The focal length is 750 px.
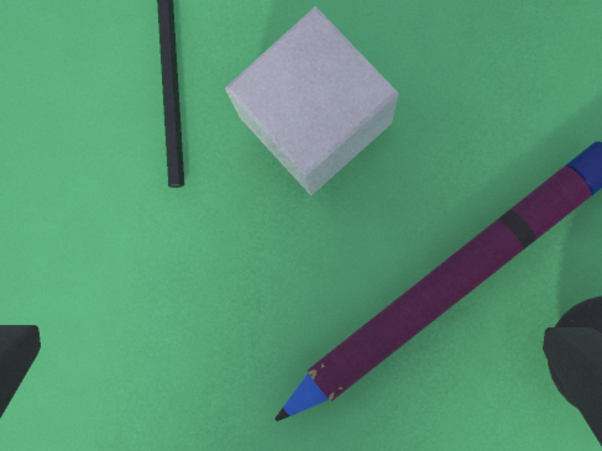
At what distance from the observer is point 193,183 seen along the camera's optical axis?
27.6 cm

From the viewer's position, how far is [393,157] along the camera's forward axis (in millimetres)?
272

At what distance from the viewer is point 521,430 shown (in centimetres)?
25.8

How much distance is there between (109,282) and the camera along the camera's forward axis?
0.896 feet

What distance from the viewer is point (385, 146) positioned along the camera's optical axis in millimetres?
273

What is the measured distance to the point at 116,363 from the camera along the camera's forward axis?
0.269 m

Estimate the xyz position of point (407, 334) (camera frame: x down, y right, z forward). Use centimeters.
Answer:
(3.7, 3.6, 25.2)

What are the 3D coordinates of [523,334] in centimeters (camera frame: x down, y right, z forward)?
(3.8, 7.7, 26.2)

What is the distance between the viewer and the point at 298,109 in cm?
23.7

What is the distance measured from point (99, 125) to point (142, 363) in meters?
0.091

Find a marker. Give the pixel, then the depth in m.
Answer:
(456, 277), 0.252 m

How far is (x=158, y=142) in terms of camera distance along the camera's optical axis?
278mm

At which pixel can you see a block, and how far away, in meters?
[313,100], 0.237 meters
